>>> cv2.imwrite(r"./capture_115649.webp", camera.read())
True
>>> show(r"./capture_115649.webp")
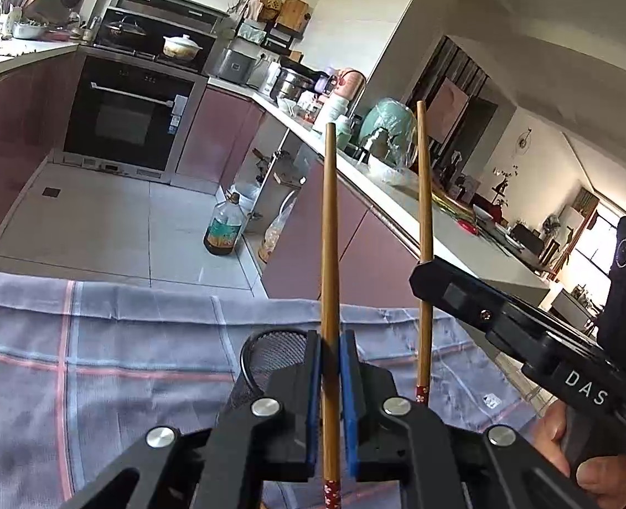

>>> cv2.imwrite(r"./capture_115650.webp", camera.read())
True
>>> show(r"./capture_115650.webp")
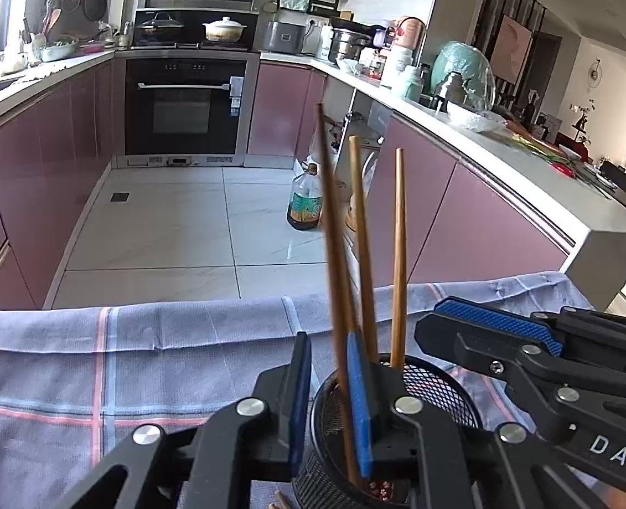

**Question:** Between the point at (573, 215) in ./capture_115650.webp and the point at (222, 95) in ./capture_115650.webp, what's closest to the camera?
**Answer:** The point at (573, 215) in ./capture_115650.webp

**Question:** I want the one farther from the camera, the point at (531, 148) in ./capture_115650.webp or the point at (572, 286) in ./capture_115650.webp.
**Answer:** The point at (531, 148) in ./capture_115650.webp

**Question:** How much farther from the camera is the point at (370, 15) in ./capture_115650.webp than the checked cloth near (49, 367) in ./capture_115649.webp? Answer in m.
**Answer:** 1.56 m

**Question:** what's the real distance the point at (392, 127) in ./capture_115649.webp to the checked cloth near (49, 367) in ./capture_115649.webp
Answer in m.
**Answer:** About 1.61 m

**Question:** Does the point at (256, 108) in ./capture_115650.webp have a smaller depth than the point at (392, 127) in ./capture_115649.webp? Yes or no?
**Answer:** No

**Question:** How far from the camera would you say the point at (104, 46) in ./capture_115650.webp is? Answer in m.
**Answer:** About 1.48 m

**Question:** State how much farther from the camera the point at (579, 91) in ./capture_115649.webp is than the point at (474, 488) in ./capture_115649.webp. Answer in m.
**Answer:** About 2.10 m

